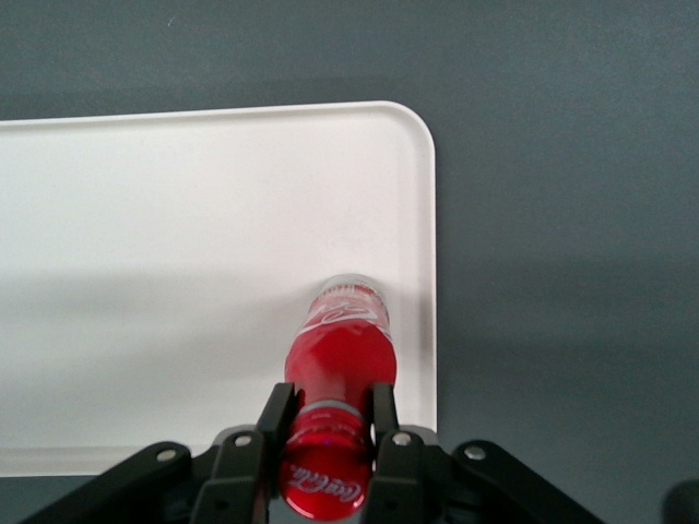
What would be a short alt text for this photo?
Black robot gripper at a red bottle over a white tray
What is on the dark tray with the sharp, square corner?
The tray is white with a rounded corner; a red bottle is over it.
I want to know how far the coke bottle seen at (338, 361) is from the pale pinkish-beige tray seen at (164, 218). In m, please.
approx. 0.198 m
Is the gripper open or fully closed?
Partly open, with its fingers on either side of the bottle
